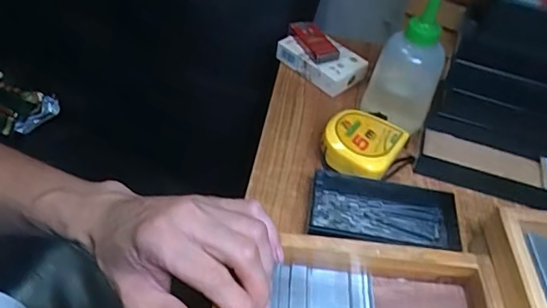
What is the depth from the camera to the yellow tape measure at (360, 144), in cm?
43.6
